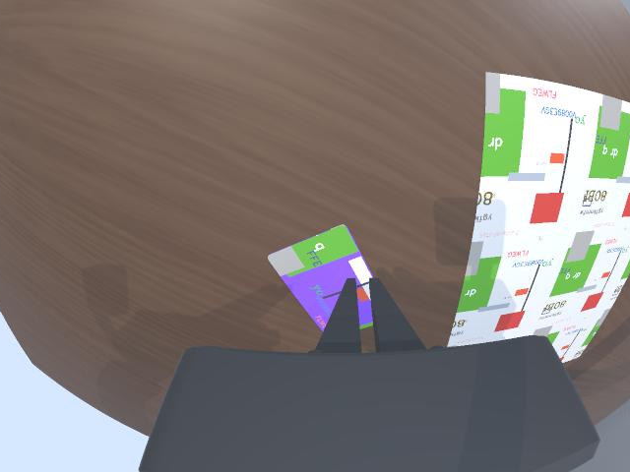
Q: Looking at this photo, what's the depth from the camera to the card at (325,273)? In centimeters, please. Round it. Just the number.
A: 18
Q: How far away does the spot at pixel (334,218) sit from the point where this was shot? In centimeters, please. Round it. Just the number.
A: 16
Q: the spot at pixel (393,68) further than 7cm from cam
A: Yes.
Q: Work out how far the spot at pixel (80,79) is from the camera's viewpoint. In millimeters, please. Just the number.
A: 121
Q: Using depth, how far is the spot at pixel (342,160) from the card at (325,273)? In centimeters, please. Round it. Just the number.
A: 7
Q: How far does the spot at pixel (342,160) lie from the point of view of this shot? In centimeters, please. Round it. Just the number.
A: 14
